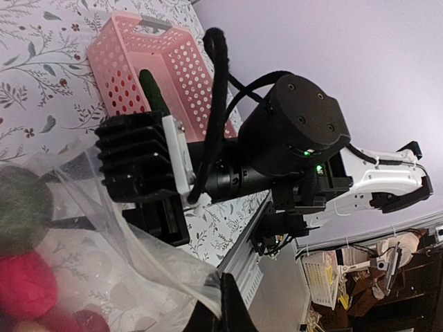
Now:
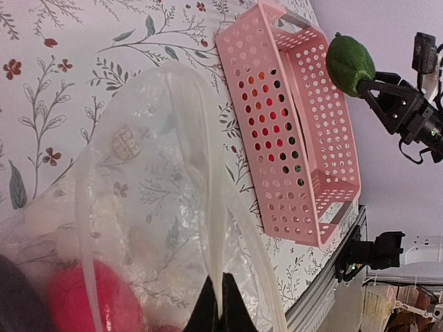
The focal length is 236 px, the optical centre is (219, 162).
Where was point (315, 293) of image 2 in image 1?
[234, 268]
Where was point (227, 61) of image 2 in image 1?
[96, 69]
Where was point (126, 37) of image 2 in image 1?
[13, 61]
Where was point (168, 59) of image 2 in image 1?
[46, 74]
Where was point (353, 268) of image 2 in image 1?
[276, 241]
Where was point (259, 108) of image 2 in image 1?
[121, 101]
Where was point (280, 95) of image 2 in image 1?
[133, 85]
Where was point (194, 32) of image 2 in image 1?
[68, 49]
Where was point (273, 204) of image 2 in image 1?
hidden
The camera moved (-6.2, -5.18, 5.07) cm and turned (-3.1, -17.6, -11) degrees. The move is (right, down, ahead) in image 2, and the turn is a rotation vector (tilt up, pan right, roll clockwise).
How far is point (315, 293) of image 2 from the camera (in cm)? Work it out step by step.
In image 1: (234, 268)
Lens distortion: too large to triangulate
Depth ≈ 39.7 cm
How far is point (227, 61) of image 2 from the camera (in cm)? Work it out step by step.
In image 1: (96, 69)
Lens distortion: too large to triangulate
Depth ≈ 26.4 cm
